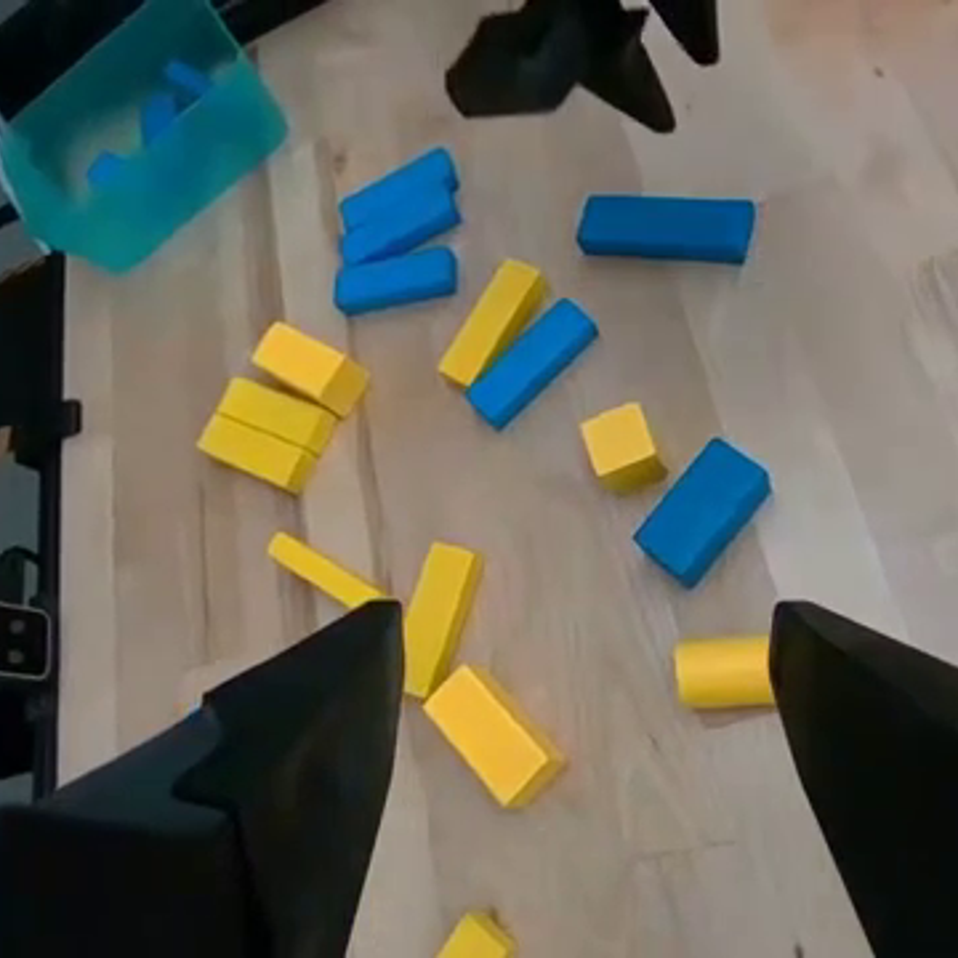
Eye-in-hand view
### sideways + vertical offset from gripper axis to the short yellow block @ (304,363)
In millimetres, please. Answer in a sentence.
The gripper should go 132 millimetres to the left and 53 millimetres down.

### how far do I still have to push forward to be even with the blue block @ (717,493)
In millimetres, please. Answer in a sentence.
Depth-wise, along the approach, the blue block @ (717,493) lies in front of the fingers by 259 millimetres.

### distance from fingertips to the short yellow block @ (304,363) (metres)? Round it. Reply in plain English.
Straight-line range from the fingertips to the short yellow block @ (304,363): 0.41 metres.

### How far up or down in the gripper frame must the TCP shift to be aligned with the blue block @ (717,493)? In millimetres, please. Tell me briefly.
Move 83 millimetres down.

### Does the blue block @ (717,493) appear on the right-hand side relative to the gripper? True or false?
True

